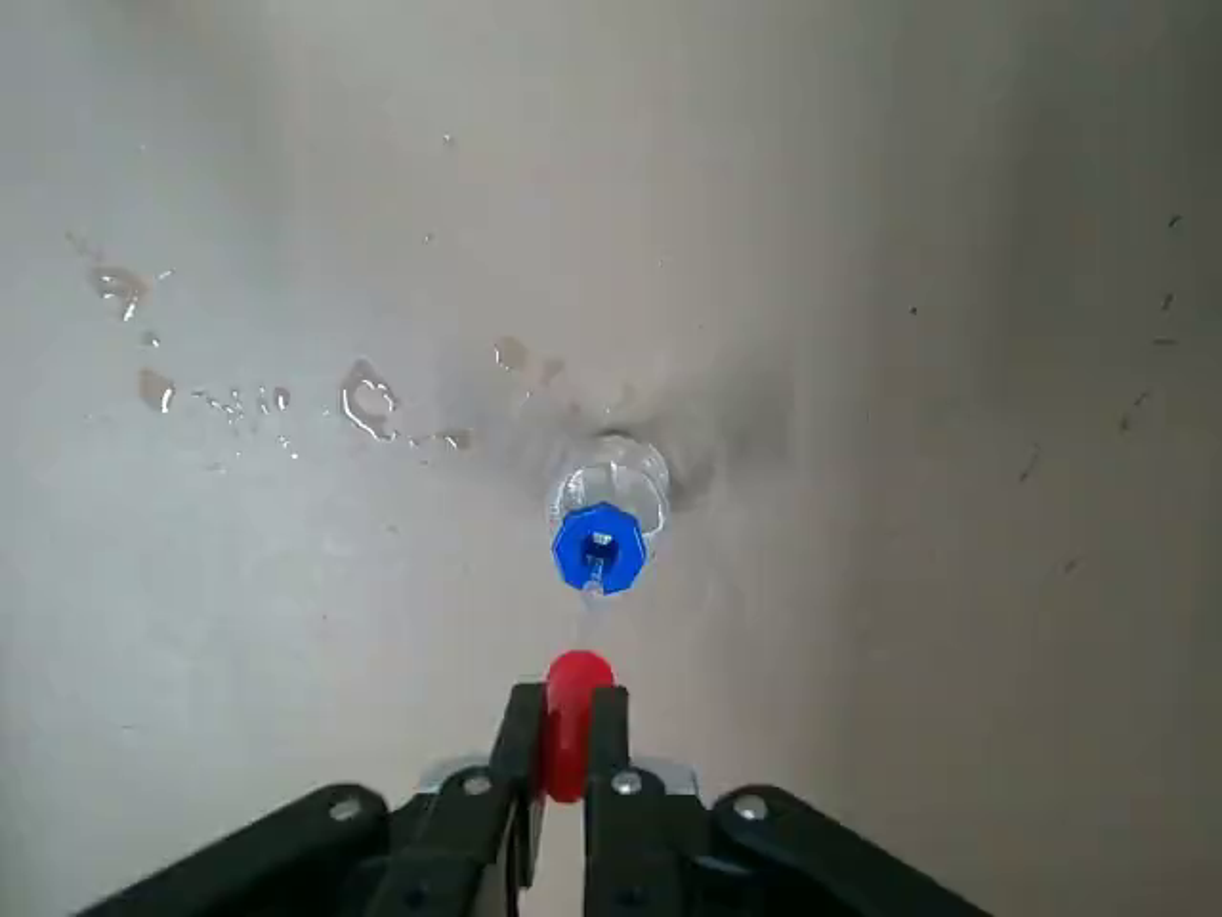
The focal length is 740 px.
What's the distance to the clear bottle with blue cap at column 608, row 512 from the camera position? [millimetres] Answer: 280 millimeters
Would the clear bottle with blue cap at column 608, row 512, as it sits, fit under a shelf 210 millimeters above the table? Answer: yes
